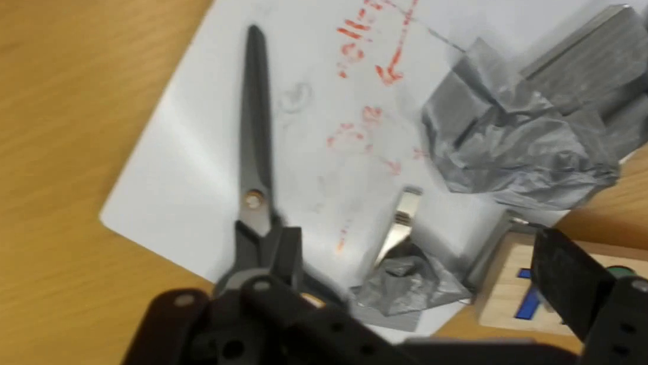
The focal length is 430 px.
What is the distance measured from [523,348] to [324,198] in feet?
0.469

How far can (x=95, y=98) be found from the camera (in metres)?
0.216

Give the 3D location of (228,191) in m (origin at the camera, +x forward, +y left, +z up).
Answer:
(0.228, 0.050, -0.005)

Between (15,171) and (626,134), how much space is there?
304 mm

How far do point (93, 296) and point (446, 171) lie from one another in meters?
0.224

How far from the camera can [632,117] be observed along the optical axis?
7.33 inches

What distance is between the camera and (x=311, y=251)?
0.242 metres

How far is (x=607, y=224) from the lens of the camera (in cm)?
23.0

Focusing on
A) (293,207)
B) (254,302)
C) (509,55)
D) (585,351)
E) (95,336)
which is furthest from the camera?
(95,336)

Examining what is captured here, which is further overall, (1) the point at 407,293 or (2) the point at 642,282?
(1) the point at 407,293

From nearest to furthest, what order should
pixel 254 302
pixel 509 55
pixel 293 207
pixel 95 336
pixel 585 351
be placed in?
pixel 585 351, pixel 254 302, pixel 509 55, pixel 293 207, pixel 95 336

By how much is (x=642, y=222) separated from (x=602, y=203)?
0.090ft

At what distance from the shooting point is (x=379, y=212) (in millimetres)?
228

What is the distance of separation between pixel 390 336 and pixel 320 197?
0.350 ft

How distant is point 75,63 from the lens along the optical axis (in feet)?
0.685

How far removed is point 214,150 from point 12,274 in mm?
159

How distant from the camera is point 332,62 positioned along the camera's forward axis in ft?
0.640

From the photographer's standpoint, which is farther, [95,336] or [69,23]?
[95,336]

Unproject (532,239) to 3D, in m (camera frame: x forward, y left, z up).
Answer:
(0.214, -0.105, -0.029)

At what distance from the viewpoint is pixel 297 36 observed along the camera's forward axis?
0.626 ft

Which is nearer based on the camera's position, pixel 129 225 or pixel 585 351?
pixel 585 351

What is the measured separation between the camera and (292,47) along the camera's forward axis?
0.633 feet

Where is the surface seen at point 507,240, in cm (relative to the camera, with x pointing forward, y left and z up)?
(21.4, -9.2, -2.9)
